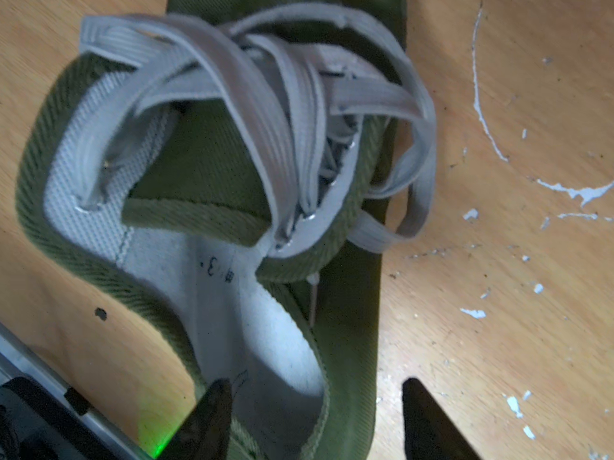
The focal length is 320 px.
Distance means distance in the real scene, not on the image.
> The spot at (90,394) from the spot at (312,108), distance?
22.0 cm
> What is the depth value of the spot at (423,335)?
16.6 cm
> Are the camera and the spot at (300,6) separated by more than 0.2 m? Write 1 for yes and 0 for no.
0
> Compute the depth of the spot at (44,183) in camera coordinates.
8.6 cm
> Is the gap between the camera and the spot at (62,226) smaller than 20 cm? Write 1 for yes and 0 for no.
1
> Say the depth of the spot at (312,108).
8.3 cm
